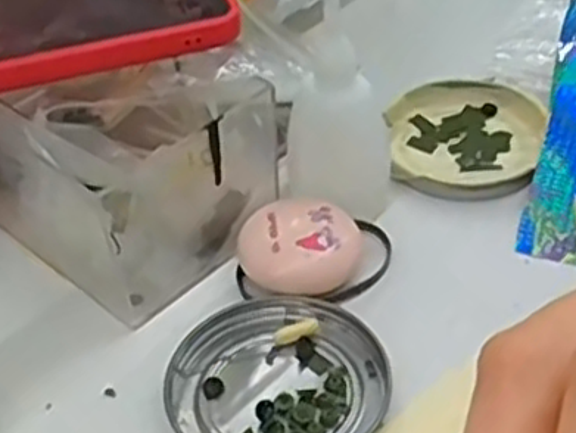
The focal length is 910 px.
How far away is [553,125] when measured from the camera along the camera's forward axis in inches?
16.31

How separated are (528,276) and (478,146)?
84mm

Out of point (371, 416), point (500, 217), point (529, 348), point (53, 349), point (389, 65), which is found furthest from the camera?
point (389, 65)

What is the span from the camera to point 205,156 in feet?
1.13

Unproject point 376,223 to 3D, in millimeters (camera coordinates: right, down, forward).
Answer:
(38, 3, 388)

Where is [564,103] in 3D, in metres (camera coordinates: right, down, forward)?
(0.125, -0.051, 0.411)

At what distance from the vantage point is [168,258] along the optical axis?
370 millimetres

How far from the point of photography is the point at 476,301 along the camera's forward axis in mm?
360

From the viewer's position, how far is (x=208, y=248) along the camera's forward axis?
14.81 inches

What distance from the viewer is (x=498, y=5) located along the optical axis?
0.55m

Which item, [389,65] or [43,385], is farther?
[389,65]

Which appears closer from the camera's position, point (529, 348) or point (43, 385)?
point (529, 348)

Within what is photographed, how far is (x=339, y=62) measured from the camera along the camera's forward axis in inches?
14.05

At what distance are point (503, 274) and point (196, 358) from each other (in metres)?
0.13

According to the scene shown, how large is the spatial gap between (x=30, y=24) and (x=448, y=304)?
0.27 metres

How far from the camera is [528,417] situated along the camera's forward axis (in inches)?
5.23

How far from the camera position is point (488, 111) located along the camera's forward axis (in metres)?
0.45

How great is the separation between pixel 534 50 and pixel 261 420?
0.26m

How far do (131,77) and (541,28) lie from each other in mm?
239

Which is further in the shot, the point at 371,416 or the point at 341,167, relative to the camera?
the point at 341,167

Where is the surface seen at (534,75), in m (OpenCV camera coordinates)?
(0.124, -0.071, 0.461)

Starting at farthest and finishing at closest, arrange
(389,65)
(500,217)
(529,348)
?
(389,65) → (500,217) → (529,348)

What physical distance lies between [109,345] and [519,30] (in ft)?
0.95
